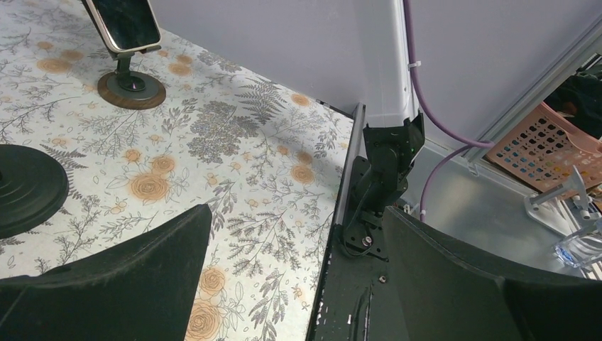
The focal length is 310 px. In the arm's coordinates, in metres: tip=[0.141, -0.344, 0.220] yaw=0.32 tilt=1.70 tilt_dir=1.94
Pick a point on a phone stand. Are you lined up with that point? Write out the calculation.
Phone stand: at (132, 90)
Spot straight below the gripper: below the picture
Gap right in the picture ~ -0.202 m
Gap up in the picture ~ 0.324 m
Picture right, in the arm's axes = (cos(yaw), sin(yaw)) = (cos(0.32), sin(0.32)) = (0.949, 0.315)
Picture up, in the arm's axes = (-sin(yaw), cos(yaw)) = (-0.315, 0.949)
Move = gap right * picture right + gap up * picture up = -0.202 * (0.949, 0.315) + 0.324 * (-0.315, 0.949) = (-0.294, 0.244) m
New position = tip + move = (0.141, -0.344) + (-0.294, 0.244) = (-0.153, -0.100) m
Length of the move = sqrt((-0.294)**2 + 0.244**2) = 0.382 m
Lined up (within 0.02 m)? 0.382 >= 0.02, so no
